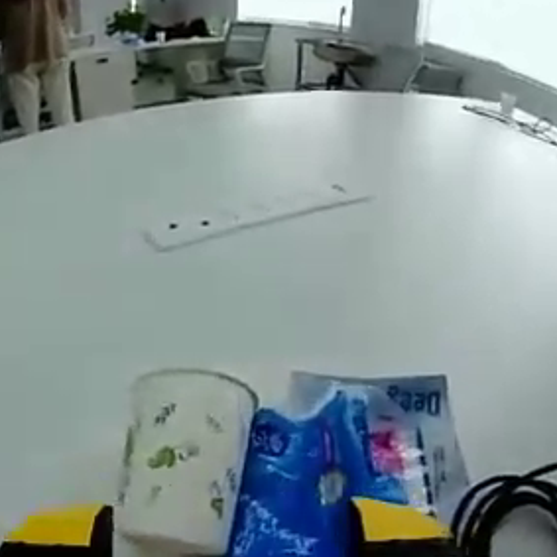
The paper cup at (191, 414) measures 5.3 centimeters across.
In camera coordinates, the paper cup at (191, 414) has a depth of 17.9 centimeters.
